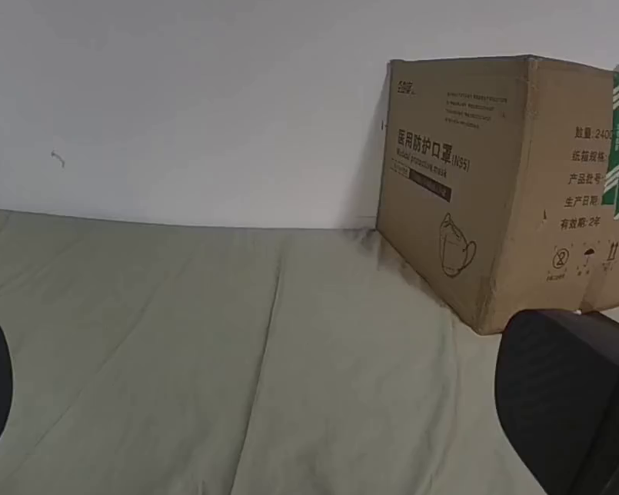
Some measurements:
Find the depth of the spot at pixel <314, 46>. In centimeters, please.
107.3cm, roughly.

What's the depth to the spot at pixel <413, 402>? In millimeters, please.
It's roughly 594mm from the lens.

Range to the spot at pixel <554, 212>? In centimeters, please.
It's 71.1cm away.

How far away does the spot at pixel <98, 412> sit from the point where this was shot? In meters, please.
About 0.491m from the camera.

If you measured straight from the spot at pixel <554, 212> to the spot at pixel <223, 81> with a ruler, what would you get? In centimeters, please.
Looks like 83.8cm.

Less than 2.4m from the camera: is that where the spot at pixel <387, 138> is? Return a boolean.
true

